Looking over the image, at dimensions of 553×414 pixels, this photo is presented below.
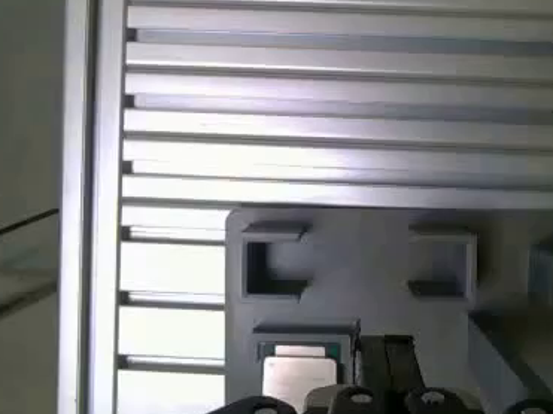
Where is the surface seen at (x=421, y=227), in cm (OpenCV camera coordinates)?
(8.4, 1.2, 33.8)

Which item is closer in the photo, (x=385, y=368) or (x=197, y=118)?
(x=385, y=368)

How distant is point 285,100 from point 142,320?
16.0 centimetres

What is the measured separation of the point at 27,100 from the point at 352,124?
42.07 inches

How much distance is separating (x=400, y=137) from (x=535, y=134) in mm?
81

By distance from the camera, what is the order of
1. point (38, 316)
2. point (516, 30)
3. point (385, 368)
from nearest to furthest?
1. point (385, 368)
2. point (516, 30)
3. point (38, 316)

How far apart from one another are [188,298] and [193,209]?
0.181 feet

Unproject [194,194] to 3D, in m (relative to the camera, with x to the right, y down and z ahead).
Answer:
(-0.049, -0.008, 0.363)

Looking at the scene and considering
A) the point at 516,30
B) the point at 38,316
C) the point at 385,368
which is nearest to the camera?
the point at 385,368

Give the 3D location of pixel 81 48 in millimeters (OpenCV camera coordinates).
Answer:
(-116, -95, 361)

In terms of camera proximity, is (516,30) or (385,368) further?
(516,30)

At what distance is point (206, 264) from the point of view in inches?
14.37

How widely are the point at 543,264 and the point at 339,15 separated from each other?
0.604 ft

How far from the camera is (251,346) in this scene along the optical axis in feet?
1.151

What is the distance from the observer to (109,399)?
379mm

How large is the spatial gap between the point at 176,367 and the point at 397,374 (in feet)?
0.841

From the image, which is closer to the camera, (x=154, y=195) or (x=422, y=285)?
(x=422, y=285)

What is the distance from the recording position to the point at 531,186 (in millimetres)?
338

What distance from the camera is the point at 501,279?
13.30 inches

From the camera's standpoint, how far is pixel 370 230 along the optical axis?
345 millimetres

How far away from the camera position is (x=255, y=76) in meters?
0.352

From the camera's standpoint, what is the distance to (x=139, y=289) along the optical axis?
1.219 ft

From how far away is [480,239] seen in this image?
0.338 m
